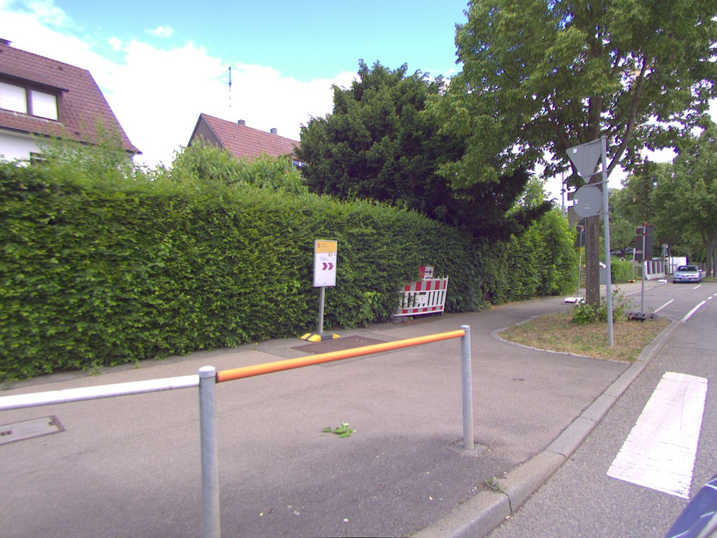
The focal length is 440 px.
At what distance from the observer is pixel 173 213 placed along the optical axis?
6612mm

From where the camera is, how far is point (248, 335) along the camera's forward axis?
25.8ft

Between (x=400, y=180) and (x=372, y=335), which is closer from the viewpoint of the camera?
(x=372, y=335)

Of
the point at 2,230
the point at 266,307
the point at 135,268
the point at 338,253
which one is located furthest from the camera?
the point at 338,253

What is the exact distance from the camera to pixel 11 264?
5315 millimetres

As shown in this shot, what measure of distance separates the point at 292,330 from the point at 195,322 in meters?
2.07

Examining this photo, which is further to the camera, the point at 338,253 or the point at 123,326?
the point at 338,253

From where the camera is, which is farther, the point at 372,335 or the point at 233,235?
the point at 372,335

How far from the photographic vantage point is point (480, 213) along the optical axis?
509 inches

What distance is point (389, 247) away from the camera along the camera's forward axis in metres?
10.1

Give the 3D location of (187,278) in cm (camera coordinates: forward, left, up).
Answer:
(682, 261, -14)

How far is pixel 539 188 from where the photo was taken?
65.3 feet

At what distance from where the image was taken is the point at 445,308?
12.5 metres

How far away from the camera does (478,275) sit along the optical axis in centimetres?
1397

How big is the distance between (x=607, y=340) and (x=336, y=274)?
201 inches

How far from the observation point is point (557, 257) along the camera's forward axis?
60.3 ft

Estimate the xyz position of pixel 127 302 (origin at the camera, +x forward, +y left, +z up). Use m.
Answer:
(6.24, 3.22, -0.45)

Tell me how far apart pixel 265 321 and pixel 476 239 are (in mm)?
8277

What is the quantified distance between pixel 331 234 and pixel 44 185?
15.7 ft

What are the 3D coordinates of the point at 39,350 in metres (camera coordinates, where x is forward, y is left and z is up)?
(5.63, 4.00, -0.98)

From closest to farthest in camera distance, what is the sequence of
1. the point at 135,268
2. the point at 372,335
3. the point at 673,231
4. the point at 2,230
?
the point at 2,230
the point at 135,268
the point at 372,335
the point at 673,231

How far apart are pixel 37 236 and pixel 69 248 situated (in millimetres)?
363

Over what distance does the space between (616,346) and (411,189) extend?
334 inches
